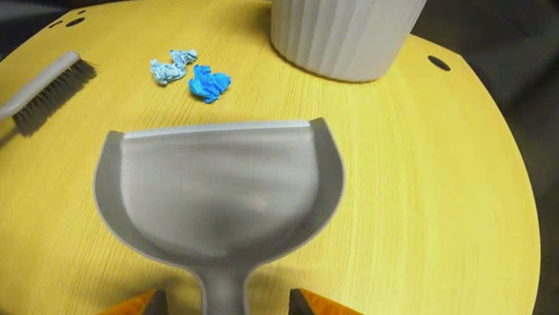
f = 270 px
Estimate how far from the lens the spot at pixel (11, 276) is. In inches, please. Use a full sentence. The spot at pixel (11, 276) is at a depth of 5.0 in.
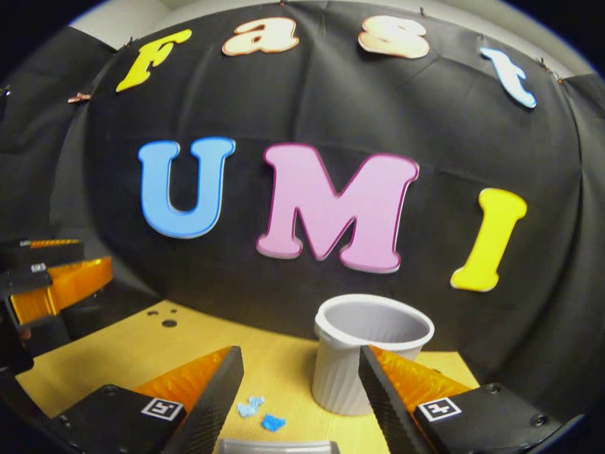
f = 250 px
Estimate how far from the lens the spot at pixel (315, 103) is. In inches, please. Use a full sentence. The spot at pixel (315, 103) is at a depth of 19.2 in.
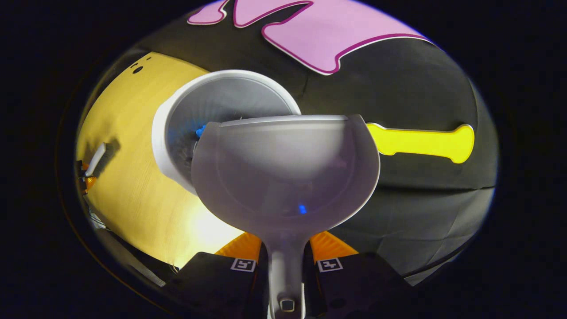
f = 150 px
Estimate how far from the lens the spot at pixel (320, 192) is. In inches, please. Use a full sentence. The spot at pixel (320, 192) is at a depth of 6.3 in.
